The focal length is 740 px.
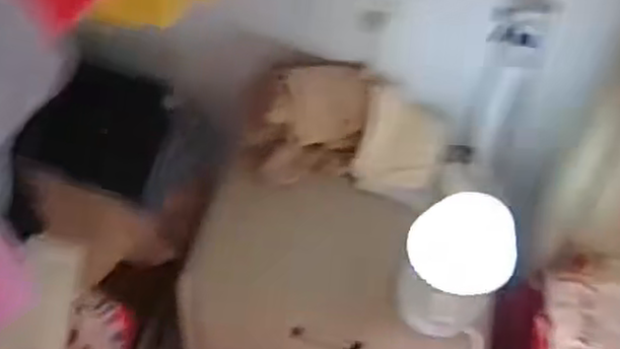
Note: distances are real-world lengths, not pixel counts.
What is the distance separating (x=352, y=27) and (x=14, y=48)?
40.67 inches

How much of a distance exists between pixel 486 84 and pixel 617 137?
260mm

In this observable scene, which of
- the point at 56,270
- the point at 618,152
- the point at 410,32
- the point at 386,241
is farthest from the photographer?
the point at 410,32

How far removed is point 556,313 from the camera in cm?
113.6

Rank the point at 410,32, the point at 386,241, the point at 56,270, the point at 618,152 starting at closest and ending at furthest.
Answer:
the point at 618,152 → the point at 56,270 → the point at 386,241 → the point at 410,32

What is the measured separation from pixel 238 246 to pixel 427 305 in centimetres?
34.2

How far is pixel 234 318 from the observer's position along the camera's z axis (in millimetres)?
1284

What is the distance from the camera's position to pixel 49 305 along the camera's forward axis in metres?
1.130

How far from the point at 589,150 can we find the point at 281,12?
0.586 m

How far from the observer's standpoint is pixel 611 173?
3.431 ft

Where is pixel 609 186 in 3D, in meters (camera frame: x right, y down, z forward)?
(0.429, 0.017, 1.057)

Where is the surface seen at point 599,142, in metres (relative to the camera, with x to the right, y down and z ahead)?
(0.407, -0.045, 1.037)

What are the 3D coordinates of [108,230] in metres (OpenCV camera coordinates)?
(-0.324, 0.090, 1.190)

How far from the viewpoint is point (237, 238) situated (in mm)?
1256

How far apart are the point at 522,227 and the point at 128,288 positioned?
0.684m

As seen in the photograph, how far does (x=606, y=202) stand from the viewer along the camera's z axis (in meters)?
1.077

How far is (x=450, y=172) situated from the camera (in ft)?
4.214

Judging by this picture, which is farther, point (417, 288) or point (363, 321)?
point (363, 321)

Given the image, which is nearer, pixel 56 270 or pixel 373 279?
pixel 56 270

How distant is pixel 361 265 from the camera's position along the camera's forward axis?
125.9 centimetres

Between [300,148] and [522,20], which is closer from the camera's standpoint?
[522,20]

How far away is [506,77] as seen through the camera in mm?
1162

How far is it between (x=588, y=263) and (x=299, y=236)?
0.468m
